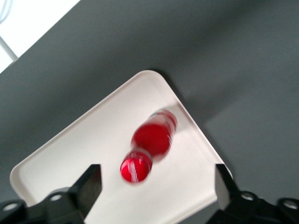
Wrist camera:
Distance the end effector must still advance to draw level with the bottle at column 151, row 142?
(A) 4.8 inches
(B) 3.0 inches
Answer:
B
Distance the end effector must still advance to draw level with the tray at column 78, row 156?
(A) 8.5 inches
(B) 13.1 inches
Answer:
A
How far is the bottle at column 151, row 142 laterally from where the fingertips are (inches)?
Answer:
0.4 inches left
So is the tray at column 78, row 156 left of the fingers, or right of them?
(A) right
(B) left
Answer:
B
